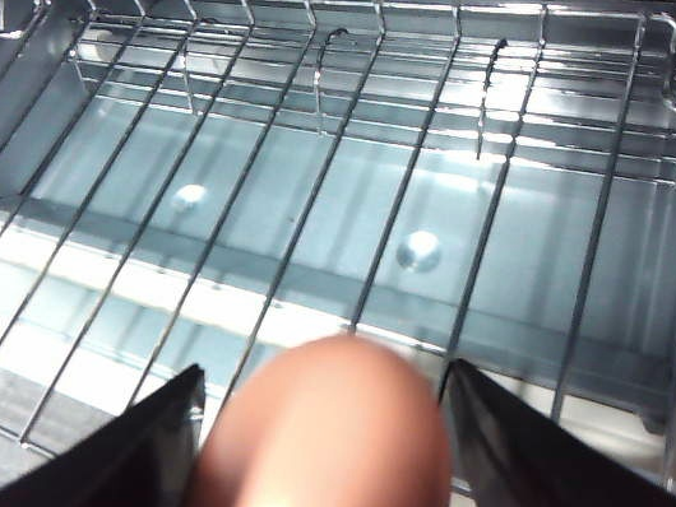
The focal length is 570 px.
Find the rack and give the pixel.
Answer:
(352, 326)

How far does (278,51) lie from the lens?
0.264 metres

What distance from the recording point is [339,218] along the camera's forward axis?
225mm

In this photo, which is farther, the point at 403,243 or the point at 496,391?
the point at 403,243

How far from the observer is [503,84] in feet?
0.755

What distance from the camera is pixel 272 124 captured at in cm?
23.5

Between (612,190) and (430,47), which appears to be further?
(430,47)

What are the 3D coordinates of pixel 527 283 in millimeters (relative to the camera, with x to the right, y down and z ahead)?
(65, 10, 198)

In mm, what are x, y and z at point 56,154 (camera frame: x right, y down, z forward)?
(-134, -47, 273)

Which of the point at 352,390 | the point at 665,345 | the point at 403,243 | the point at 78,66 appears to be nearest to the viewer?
the point at 352,390

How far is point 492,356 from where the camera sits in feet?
0.592

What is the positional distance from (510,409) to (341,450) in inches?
1.18

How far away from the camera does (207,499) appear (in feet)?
0.302

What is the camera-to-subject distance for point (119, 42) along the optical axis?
10.77 inches

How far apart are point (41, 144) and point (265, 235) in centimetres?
12.5

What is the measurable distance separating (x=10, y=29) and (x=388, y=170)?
0.171 meters

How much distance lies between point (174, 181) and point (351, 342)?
16.6 centimetres

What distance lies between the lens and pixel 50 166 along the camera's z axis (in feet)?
0.889
